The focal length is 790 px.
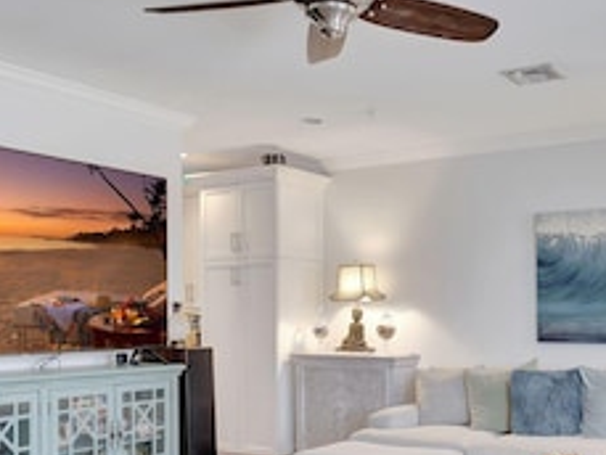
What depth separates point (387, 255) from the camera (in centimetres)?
653

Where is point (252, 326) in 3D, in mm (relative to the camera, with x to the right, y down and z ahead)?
(-384, 836, 6547)

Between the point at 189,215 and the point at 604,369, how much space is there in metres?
4.13

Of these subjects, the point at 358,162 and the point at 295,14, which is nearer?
the point at 295,14

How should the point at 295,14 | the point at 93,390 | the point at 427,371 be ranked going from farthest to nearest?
the point at 427,371 > the point at 93,390 > the point at 295,14

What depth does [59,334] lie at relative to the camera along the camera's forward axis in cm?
457

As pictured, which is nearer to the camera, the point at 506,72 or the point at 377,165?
the point at 506,72

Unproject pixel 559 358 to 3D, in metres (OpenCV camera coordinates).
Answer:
(1.89, 0.96, 5.49)

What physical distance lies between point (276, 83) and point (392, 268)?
7.34 feet

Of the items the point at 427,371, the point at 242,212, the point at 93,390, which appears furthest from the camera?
the point at 242,212

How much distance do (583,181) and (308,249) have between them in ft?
7.73

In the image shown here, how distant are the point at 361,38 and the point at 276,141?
2.48 metres

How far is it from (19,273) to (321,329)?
2928mm

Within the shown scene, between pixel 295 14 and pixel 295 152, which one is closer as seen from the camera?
pixel 295 14

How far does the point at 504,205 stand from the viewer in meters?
5.94

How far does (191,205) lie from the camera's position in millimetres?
7468

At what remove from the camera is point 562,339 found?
17.9 feet

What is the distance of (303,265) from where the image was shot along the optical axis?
667cm

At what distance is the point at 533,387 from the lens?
16.1ft

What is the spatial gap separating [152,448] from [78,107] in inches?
81.2

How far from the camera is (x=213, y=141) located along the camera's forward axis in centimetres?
640

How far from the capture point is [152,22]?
3887mm

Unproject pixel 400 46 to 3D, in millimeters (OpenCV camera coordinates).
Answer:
(515, -891, 4076)
